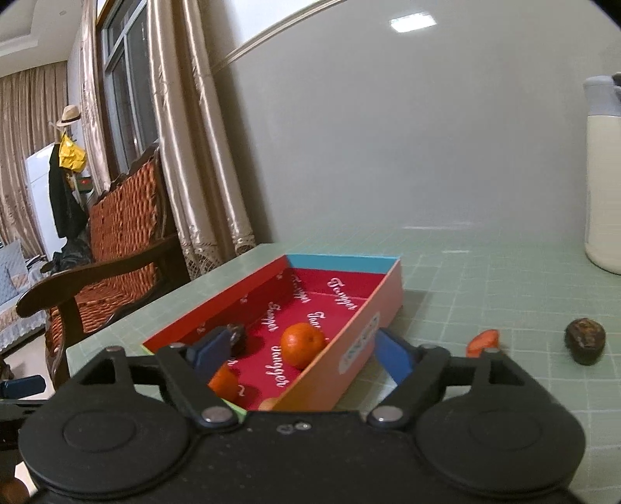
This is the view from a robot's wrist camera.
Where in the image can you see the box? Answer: [360, 310]
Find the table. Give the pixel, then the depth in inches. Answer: [484, 271], 14 inches
